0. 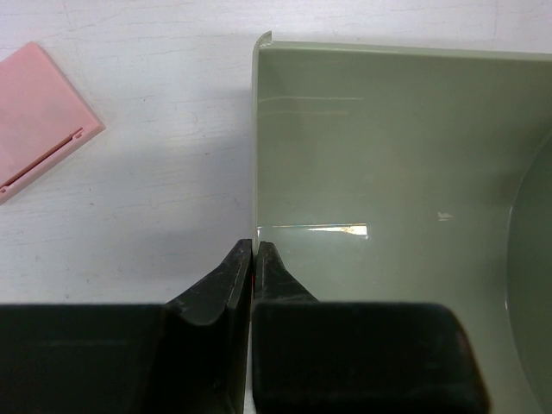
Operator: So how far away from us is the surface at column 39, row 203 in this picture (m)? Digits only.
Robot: 0.186
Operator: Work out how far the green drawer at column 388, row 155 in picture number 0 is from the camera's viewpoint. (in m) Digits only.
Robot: 0.198
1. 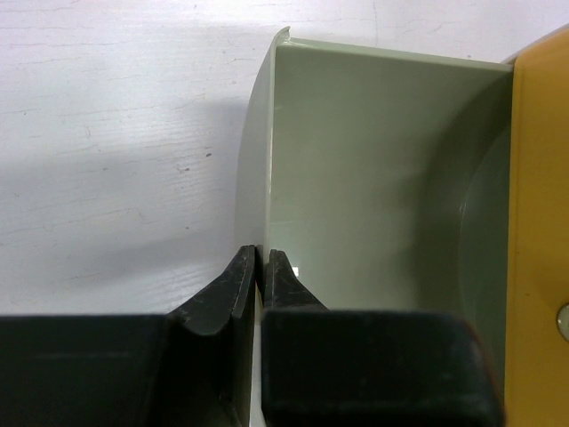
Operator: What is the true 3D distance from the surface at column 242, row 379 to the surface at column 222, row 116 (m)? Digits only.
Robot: 0.159
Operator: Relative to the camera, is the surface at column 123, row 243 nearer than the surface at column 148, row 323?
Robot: No.
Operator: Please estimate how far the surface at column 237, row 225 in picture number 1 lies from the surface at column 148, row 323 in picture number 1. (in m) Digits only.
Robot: 0.174
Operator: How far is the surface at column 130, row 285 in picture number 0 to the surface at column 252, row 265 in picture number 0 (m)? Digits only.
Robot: 0.114
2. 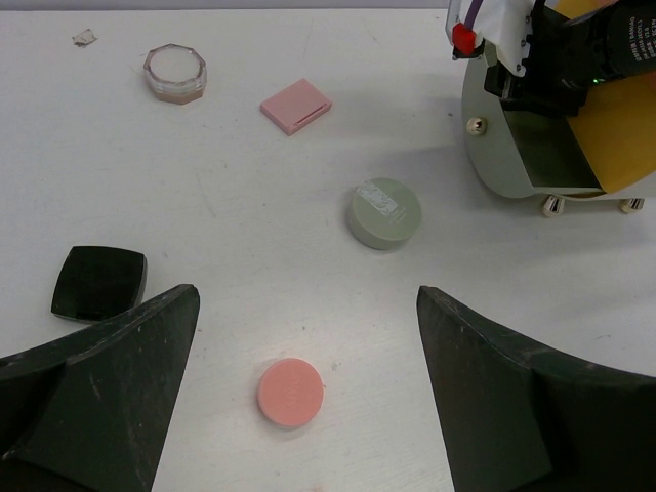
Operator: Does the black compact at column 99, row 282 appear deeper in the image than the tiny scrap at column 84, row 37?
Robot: No.
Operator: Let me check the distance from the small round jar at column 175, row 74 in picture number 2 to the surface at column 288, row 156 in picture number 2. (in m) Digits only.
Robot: 0.155
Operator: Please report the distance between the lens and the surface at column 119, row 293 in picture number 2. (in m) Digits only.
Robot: 0.341
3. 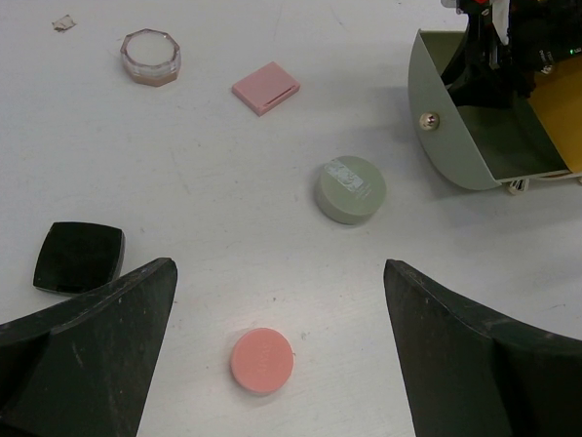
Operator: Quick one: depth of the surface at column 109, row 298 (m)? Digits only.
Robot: 0.100
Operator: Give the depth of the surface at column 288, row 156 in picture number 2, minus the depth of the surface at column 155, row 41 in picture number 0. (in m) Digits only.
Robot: 0.277
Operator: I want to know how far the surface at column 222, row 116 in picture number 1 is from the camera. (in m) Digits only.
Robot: 0.209
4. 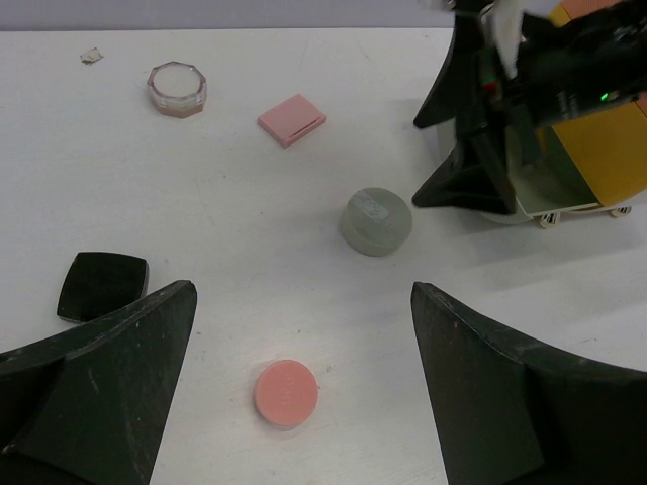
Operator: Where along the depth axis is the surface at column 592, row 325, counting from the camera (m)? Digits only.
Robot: 0.456
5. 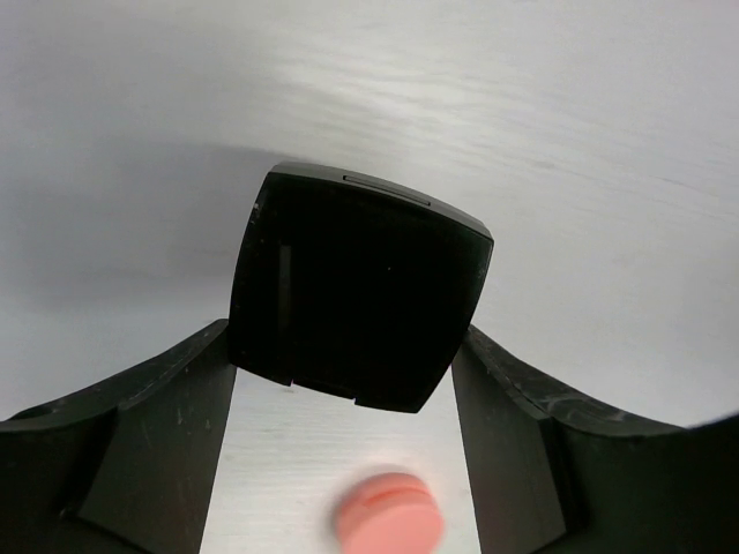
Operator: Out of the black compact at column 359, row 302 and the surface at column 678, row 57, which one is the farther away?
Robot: surface at column 678, row 57
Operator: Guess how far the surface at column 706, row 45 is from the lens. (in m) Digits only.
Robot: 0.182
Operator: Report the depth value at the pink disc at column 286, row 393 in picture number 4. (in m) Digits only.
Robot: 0.343
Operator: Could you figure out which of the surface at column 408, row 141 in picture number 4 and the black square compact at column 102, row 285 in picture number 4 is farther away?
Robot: surface at column 408, row 141 in picture number 4
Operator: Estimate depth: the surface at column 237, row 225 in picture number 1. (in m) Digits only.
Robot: 0.210
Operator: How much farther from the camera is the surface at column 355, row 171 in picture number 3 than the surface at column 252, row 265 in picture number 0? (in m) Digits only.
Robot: 0.317
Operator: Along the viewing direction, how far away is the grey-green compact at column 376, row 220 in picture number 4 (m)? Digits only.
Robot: 0.432
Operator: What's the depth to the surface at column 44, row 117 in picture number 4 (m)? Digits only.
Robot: 0.443
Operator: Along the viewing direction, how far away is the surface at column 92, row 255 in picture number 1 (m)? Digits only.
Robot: 0.192
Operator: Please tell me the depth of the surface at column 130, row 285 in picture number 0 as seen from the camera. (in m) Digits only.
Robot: 0.197
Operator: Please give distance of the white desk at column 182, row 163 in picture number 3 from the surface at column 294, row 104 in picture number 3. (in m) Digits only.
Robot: 0.167
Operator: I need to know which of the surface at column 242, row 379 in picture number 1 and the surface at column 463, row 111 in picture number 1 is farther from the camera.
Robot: surface at column 463, row 111 in picture number 1
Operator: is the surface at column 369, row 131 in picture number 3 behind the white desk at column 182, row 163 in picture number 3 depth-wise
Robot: Yes.
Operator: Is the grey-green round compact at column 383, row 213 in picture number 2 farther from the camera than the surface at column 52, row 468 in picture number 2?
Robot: Yes.
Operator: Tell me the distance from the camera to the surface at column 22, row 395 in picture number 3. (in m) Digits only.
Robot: 0.067
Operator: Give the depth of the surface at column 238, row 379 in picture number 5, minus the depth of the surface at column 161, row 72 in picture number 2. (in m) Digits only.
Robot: -0.254
